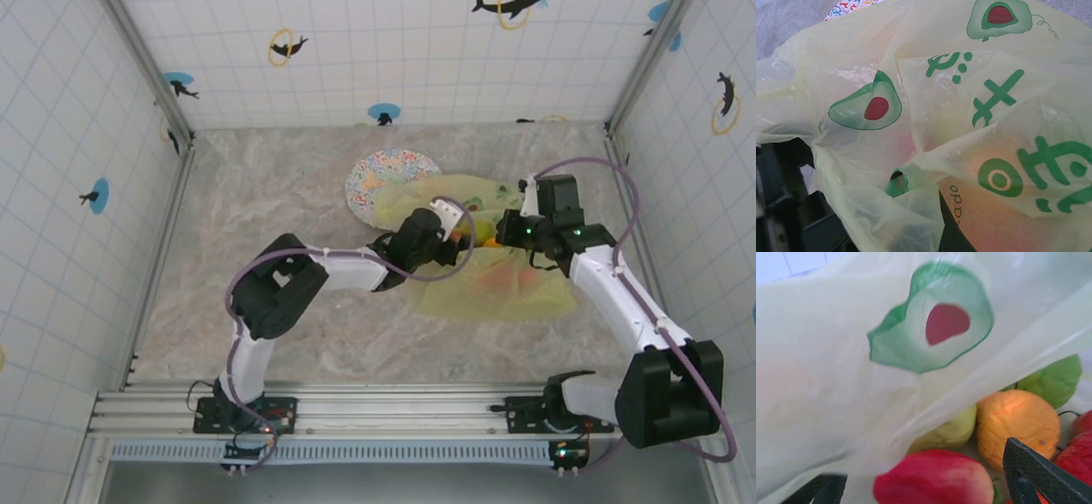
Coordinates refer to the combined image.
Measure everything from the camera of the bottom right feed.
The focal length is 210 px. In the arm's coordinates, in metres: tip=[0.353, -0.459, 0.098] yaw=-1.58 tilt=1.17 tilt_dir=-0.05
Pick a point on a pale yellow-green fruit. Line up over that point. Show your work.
Pale yellow-green fruit: pixel (953, 430)
Where the gripper would land: (919, 473)
Error right in the picture ≈ 0.025 m
Error up in the picture ≈ 0.030 m
Picture right, in the arm's axes = (cos(yaw), sin(yaw)) = (cos(-1.58), sin(-1.58)) = (-0.009, -1.000)
Picture up, in the arm's axes = (-sin(yaw), cos(yaw)) = (1.000, -0.009)
Move = error right * picture right + error up * picture up = 0.025 * (-0.009, -1.000) + 0.030 * (1.000, -0.009) = (0.030, -0.025) m
New position = tip + move = (0.353, -0.459) + (0.030, -0.025) = (0.383, -0.484) m
Distance to move = sqrt(0.030^2 + (-0.025)^2) = 0.039 m
Lined up to begin with (within 0.02 m)? 0.039 >= 0.02, so no
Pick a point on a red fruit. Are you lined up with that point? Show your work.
Red fruit: pixel (934, 483)
Where the gripper would land: (919, 473)
Error right in the picture ≈ 0.009 m
Error up in the picture ≈ -0.006 m
Picture right, in the arm's axes = (cos(yaw), sin(yaw)) = (cos(-1.58), sin(-1.58)) = (-0.009, -1.000)
Picture up, in the arm's axes = (-sin(yaw), cos(yaw)) = (1.000, -0.009)
Move = error right * picture right + error up * picture up = 0.009 * (-0.009, -1.000) + (-0.006) * (1.000, -0.009) = (-0.006, -0.009) m
New position = tip + move = (0.353, -0.459) + (-0.006, -0.009) = (0.347, -0.468) m
Distance to move = sqrt((-0.006)^2 + (-0.009)^2) = 0.011 m
Lined up (within 0.02 m)? 0.011 < 0.02, so yes
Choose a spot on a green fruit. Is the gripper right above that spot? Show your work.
Green fruit: pixel (1055, 380)
Where the gripper would land: (919, 473)
Error right in the picture ≈ 0.112 m
Error up in the picture ≈ 0.073 m
Picture right, in the arm's axes = (cos(yaw), sin(yaw)) = (cos(-1.58), sin(-1.58)) = (-0.009, -1.000)
Picture up, in the arm's axes = (-sin(yaw), cos(yaw)) = (1.000, -0.009)
Move = error right * picture right + error up * picture up = 0.112 * (-0.009, -1.000) + 0.073 * (1.000, -0.009) = (0.072, -0.113) m
New position = tip + move = (0.353, -0.459) + (0.072, -0.113) = (0.425, -0.572) m
Distance to move = sqrt(0.072^2 + (-0.113)^2) = 0.134 m
Lined up (within 0.02 m)? 0.134 >= 0.02, so no
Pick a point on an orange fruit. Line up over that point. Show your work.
Orange fruit: pixel (1016, 428)
Where the gripper would land: (919, 473)
Error right in the picture ≈ 0.067 m
Error up in the picture ≈ 0.029 m
Picture right, in the arm's axes = (cos(yaw), sin(yaw)) = (cos(-1.58), sin(-1.58)) = (-0.009, -1.000)
Picture up, in the arm's axes = (-sin(yaw), cos(yaw)) = (1.000, -0.009)
Move = error right * picture right + error up * picture up = 0.067 * (-0.009, -1.000) + 0.029 * (1.000, -0.009) = (0.028, -0.067) m
New position = tip + move = (0.353, -0.459) + (0.028, -0.067) = (0.381, -0.526) m
Distance to move = sqrt(0.028^2 + (-0.067)^2) = 0.073 m
Lined up to begin with (within 0.02 m)? 0.073 >= 0.02, so no
